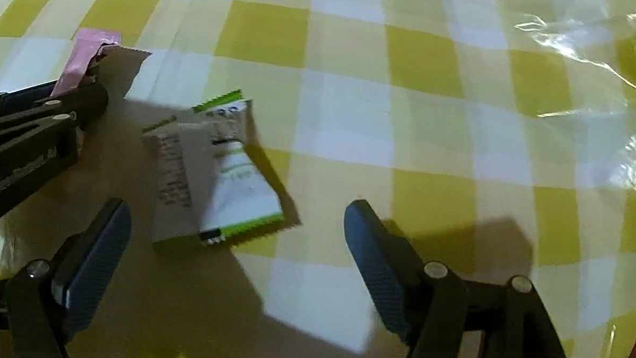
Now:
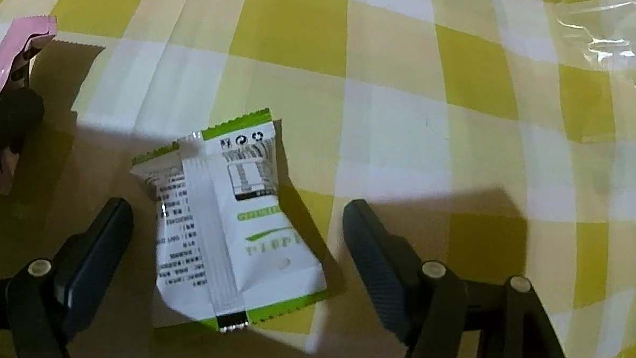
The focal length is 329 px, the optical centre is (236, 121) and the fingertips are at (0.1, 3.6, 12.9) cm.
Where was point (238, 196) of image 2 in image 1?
[214, 142]
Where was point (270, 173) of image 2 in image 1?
[239, 130]
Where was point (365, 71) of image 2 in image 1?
[320, 64]
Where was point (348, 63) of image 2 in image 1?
[307, 58]
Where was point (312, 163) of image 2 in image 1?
[274, 129]
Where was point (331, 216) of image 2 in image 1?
[289, 167]
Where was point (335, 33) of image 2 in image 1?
[297, 37]
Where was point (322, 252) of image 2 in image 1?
[280, 189]
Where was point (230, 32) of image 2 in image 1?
[215, 39]
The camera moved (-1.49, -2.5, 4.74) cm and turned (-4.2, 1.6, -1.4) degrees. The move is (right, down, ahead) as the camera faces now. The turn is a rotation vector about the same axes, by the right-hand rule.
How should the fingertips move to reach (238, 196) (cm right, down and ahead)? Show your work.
Same point in image 1: (214, 142)
Lens distortion: small
Without the rotation = (214, 142) rotated by (4.2, -1.6, 1.4) degrees = (205, 117)
Disparity in y = 117 - 196 = -79 px
Pixels from centre = 117 - 121 = -4 px
Depth = (focal length * move down - pixels from centre * move ahead) / disparity = (329 * (-2.5) - (-4) * 4.74) / (-79) = (-822.5 - (-18.96)) / (-79) = -803.54 / (-79) = 10.2 cm
Right of the camera = (x - centre x) * depth / focal length = (238 - 236) * 10.2 / 329 = 0.1 cm
Down from the camera = (y - centre y) * depth / focal length = (196 - 121) * 10.2 / 329 = 2.3 cm
Offset = (right, down, depth) - fingertips = (0.1, 2.3, 10.2) - (0.1, 3.6, 12.9) = (0.0, -1.3, -2.7) cm
Would the fingertips close on that exact spot? no
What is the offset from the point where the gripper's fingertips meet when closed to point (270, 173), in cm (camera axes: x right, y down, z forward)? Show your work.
Same point in image 1: (239, 130)
Lens distortion: small
Without the rotation = (239, 130) rotated by (4.2, -1.6, 1.4) degrees = (230, 106)
Disparity in y = 106 - 173 = -67 px
Pixels from centre = 106 - 121 = -15 px
Depth = (focal length * move down - pixels from centre * move ahead) / disparity = (329 * (-2.5) - (-15) * 4.74) / (-67) = (-822.5 - (-71.1)) / (-67) = -751.4 / (-67) = 11.2 cm
Right of the camera = (x - centre x) * depth / focal length = (270 - 236) * 11.2 / 329 = 1.2 cm
Down from the camera = (y - centre y) * depth / focal length = (173 - 121) * 11.2 / 329 = 1.8 cm
Offset = (right, down, depth) - fingertips = (1.2, 1.8, 11.2) - (0.1, 3.6, 12.9) = (1.1, -1.8, -1.7) cm
Would the fingertips close on that exact spot? no
